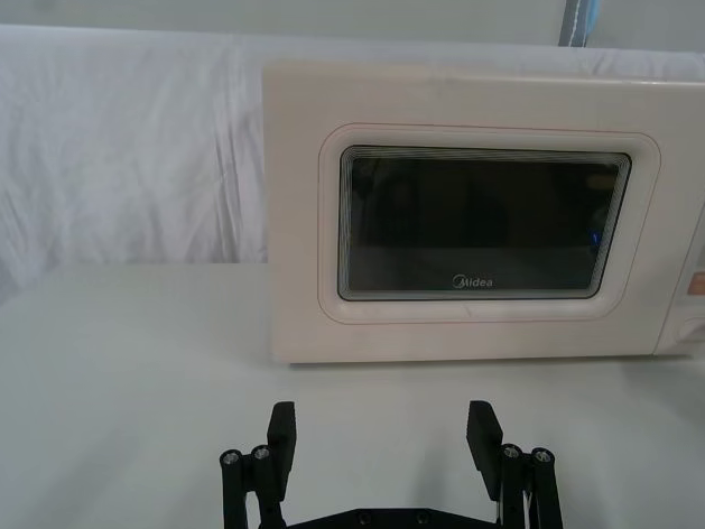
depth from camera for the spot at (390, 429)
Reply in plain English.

The depth at the spot at (390, 429) is 33.8 centimetres.

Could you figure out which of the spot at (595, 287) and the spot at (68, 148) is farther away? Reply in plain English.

Checking the spot at (595, 287) against the spot at (68, 148), the farther from the camera turns out to be the spot at (68, 148).

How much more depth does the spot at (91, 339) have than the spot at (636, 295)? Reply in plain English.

Along the optical axis, the spot at (91, 339) is offset behind the spot at (636, 295) by 6.2 centimetres.

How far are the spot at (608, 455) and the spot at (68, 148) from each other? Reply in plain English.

Going straight from the spot at (608, 455) to the spot at (68, 148) covers 72.1 centimetres.

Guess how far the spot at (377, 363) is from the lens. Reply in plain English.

Seen from the camera, the spot at (377, 363) lies at a depth of 40.9 centimetres.

